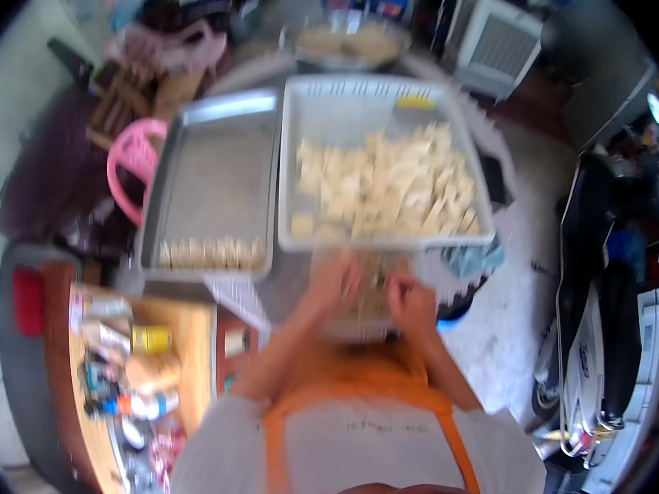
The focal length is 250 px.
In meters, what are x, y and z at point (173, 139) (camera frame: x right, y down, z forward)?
(-0.423, -0.304, 0.554)

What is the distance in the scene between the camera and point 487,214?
49.3 cm

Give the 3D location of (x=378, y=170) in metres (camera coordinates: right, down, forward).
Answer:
(0.098, -0.154, 0.488)

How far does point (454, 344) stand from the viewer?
108.7 cm

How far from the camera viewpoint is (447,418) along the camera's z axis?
0.208 meters

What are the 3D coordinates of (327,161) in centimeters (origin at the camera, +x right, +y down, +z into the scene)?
(-0.3, -18.5, 52.4)

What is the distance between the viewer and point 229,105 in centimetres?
62.9

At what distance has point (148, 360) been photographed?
45.3 cm

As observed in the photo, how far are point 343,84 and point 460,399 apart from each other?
0.772 m

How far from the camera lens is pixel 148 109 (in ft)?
3.303

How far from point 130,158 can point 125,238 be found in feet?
1.700

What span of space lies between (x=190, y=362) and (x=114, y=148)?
1033 millimetres

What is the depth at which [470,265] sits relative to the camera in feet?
1.622

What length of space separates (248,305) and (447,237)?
0.434 meters

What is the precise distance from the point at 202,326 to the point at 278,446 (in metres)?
0.523

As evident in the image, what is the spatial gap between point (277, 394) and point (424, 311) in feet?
0.845

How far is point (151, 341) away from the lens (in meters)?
0.478

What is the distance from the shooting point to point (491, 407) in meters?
0.982
